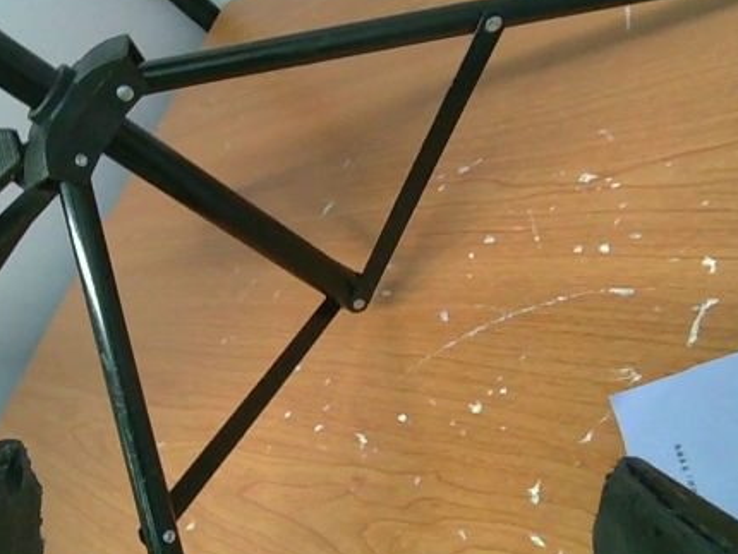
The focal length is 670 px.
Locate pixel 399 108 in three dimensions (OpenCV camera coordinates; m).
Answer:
(0.021, -0.119, 0.473)

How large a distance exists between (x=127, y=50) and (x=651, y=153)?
23.3 cm

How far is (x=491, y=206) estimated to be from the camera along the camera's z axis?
1.198 ft

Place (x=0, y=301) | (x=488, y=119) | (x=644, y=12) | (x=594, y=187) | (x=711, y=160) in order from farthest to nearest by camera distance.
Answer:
(x=0, y=301) > (x=488, y=119) > (x=644, y=12) > (x=594, y=187) > (x=711, y=160)

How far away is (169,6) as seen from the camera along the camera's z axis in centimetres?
92.7

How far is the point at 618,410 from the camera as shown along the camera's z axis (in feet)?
0.850

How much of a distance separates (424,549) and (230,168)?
416mm

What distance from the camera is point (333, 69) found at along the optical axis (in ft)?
1.873

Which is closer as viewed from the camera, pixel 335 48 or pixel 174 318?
pixel 335 48

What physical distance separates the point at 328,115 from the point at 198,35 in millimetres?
528

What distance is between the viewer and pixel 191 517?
404 mm

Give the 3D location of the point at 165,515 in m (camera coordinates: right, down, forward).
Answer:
(-0.078, 0.091, 0.255)

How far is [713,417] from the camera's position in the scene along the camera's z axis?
236 millimetres

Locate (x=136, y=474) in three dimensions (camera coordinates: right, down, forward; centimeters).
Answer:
(-8.8, 7.5, 25.2)

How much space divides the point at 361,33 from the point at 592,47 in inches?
6.33

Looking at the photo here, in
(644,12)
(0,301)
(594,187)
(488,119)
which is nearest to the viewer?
(594,187)

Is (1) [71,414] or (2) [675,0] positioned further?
(1) [71,414]

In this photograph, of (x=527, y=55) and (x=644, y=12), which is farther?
(x=527, y=55)

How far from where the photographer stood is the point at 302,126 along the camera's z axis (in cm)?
56.0

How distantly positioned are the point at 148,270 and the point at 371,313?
32.0 centimetres

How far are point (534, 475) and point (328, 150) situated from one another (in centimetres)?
30.9

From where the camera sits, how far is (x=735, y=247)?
267 millimetres

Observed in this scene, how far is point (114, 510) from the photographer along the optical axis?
463 millimetres
